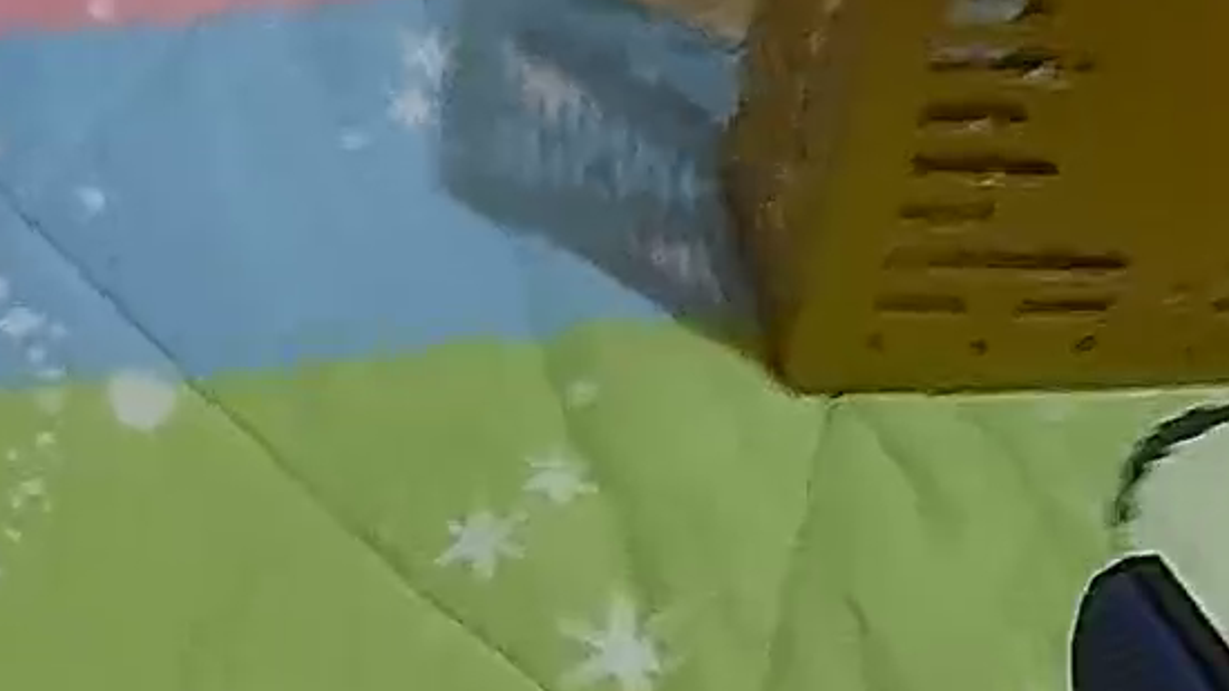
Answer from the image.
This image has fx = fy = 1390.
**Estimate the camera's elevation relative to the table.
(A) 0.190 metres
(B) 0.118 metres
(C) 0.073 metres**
(A)

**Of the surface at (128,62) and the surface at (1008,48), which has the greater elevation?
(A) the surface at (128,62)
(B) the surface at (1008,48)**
(B)

